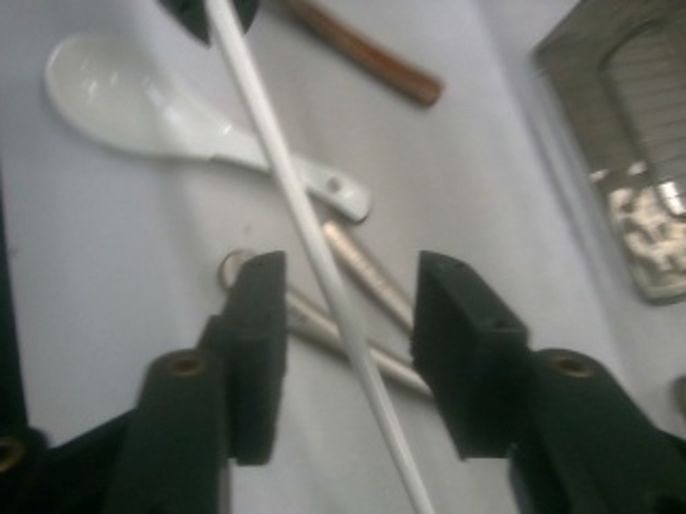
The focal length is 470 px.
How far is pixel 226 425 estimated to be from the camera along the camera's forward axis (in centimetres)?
6.2

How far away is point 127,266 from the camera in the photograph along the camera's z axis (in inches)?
6.74

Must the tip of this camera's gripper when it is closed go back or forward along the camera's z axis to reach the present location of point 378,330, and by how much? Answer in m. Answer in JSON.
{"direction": "forward", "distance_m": 0.080}

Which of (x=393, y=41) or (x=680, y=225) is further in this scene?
(x=393, y=41)

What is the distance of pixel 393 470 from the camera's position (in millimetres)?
181

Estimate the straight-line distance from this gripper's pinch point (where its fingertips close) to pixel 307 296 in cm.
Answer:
7.8

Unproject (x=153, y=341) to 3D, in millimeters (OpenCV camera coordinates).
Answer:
(-70, 31, 167)

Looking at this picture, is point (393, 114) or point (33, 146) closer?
point (33, 146)

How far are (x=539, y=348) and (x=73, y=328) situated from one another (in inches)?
7.53

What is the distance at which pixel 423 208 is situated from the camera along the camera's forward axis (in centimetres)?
21.5

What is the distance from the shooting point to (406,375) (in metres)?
0.18

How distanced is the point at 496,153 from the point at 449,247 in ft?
0.19

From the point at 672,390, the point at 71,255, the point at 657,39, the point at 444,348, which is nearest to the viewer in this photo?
the point at 444,348

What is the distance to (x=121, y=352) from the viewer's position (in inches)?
6.42

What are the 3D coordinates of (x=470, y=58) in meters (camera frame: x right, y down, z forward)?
(0.066, -0.104, 0.248)

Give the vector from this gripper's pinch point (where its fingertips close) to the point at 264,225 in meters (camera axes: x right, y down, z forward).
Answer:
(-0.033, -0.019, 0.078)

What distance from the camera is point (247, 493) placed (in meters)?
0.16

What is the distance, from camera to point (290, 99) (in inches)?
8.29

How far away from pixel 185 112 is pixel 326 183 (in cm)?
6.4

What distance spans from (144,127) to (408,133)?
11.8 centimetres

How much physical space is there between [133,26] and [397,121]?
0.13 metres

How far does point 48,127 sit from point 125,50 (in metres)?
0.04

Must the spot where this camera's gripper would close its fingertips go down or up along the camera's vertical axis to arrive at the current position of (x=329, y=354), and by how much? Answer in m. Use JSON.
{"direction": "down", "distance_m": 0.032}

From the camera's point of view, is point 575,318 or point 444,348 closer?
point 444,348

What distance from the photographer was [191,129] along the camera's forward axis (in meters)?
0.18

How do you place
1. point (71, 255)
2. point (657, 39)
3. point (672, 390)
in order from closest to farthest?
point (71, 255) → point (657, 39) → point (672, 390)

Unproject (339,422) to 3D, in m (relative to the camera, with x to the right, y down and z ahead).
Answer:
(-0.002, 0.064, 0.179)
